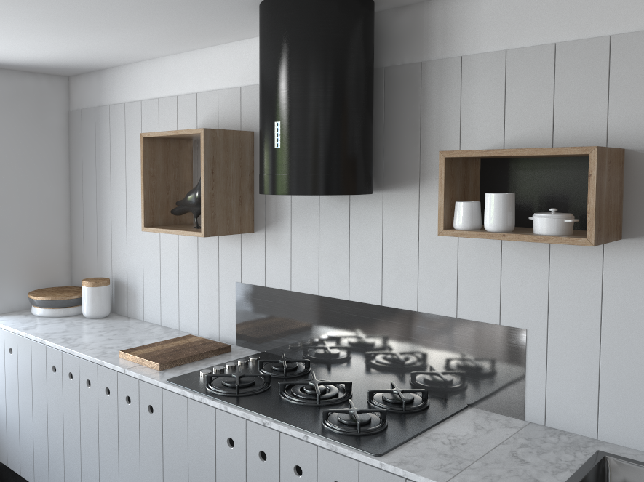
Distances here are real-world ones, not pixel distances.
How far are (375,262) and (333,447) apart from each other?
2.54ft

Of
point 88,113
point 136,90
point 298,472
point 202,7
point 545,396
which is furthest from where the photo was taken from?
point 88,113

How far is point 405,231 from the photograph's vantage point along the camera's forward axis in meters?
2.38

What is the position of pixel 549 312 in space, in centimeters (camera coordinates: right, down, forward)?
(70, 22, 208)

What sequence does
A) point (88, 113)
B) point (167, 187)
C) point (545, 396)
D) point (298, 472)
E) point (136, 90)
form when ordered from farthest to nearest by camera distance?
point (88, 113) > point (136, 90) > point (167, 187) > point (298, 472) > point (545, 396)

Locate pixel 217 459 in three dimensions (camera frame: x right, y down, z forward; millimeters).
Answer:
(-367, 769, 2267)

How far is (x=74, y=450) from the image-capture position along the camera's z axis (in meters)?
2.90

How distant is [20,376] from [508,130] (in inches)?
103

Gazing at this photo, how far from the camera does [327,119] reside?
6.99ft

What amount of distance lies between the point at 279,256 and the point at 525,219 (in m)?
1.08

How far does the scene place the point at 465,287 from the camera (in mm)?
2252

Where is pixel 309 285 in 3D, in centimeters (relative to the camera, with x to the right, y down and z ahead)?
(-5, 18, 269)

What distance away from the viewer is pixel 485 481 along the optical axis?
173 centimetres

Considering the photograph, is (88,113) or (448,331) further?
(88,113)

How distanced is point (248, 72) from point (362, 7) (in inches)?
32.1

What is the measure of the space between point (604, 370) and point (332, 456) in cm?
84

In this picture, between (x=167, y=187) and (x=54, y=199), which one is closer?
(x=167, y=187)

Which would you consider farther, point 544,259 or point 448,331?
point 448,331

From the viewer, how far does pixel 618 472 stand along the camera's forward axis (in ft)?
6.18

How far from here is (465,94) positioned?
7.20 feet

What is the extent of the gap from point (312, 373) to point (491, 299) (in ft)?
2.34

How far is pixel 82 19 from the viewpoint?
2.40 meters

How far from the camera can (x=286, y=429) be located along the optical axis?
204 cm
